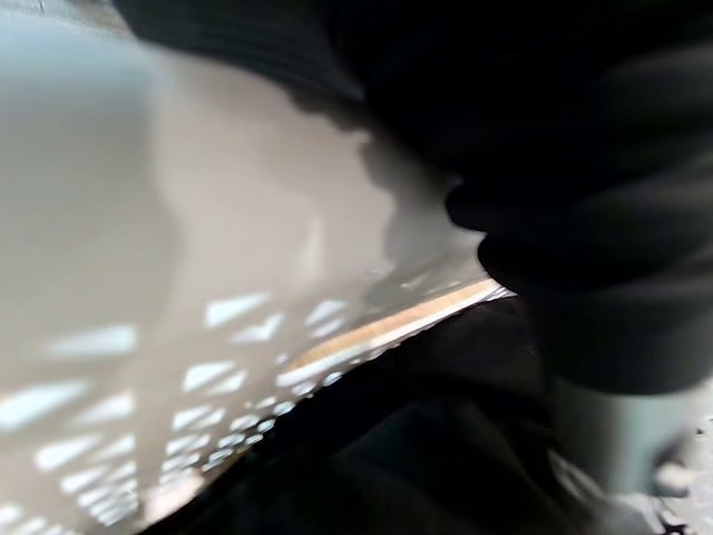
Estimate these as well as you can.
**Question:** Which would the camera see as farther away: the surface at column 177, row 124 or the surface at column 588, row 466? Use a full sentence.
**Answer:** Between the surface at column 177, row 124 and the surface at column 588, row 466, the greater distance from the camera belongs to the surface at column 588, row 466.

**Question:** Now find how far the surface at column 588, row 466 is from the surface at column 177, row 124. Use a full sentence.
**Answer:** The distance separating the surface at column 177, row 124 and the surface at column 588, row 466 is roughly 10.8 centimetres.

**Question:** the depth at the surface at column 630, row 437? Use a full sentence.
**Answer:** In this image, the depth of the surface at column 630, row 437 is roughly 7.5 centimetres.

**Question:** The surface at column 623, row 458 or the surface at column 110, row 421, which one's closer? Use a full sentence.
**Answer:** From the camera's viewpoint, the closer of the surface at column 110, row 421 and the surface at column 623, row 458 is the surface at column 110, row 421.

